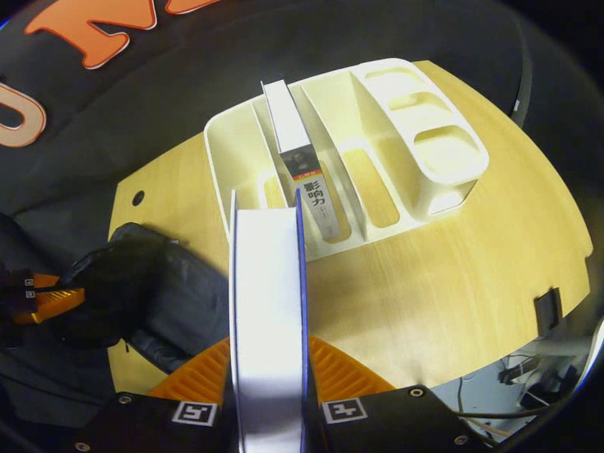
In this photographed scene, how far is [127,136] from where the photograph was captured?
522 mm

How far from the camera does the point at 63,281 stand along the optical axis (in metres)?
0.216

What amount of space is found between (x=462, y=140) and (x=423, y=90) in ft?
0.311

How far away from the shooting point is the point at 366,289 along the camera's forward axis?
0.344 m

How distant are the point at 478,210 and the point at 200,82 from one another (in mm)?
615

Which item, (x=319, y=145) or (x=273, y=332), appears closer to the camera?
(x=273, y=332)

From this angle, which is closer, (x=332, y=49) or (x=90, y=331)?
(x=90, y=331)

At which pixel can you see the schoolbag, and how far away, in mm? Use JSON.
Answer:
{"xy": [150, 300], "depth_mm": 407}

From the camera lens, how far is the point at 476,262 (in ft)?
1.003

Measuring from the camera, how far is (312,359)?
11.0cm

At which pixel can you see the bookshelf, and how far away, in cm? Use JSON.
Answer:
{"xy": [424, 152], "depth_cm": 26.2}

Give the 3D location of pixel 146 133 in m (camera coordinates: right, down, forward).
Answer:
(-0.405, -0.295, 0.545)

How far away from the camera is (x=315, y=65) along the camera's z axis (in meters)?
0.485

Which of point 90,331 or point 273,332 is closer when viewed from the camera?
point 273,332

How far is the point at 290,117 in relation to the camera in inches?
8.62

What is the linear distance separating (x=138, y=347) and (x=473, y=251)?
25.20 inches

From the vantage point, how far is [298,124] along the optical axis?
21.2 centimetres

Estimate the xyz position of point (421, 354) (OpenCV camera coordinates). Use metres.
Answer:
(0.173, 0.192, 0.279)

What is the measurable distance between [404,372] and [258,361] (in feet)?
0.937
